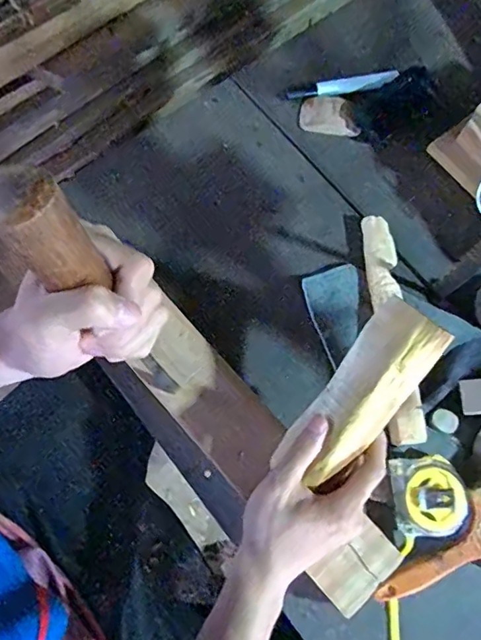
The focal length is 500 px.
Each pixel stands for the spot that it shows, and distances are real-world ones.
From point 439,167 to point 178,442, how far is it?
42.0cm

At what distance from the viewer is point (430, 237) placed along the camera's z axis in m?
0.551

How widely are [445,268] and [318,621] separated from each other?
0.371 m

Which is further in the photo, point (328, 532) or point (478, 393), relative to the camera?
point (478, 393)

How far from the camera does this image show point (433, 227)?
552 mm

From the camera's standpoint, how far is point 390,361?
380mm

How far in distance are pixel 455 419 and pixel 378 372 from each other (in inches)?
6.75

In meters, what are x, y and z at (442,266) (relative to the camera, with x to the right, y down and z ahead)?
(0.216, -0.057, 0.540)

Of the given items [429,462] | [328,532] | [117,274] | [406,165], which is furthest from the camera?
[406,165]

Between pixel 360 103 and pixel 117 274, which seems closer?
pixel 117 274

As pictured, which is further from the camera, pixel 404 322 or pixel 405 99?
pixel 405 99

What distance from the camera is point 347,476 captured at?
0.397 m

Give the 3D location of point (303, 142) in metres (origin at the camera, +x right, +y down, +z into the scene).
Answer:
(0.074, -0.207, 0.590)

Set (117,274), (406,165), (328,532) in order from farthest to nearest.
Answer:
(406,165) → (328,532) → (117,274)

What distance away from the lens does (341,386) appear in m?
0.401

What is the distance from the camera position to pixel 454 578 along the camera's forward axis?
0.497m

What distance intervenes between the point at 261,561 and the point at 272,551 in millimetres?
11

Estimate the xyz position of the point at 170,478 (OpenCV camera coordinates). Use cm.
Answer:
(-16.5, 37.1, 118.5)

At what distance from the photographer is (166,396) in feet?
1.506

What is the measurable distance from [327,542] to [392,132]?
0.448 m

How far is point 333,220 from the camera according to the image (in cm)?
57.4

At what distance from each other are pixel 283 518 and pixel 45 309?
240 mm

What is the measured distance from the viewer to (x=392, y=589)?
0.454 m
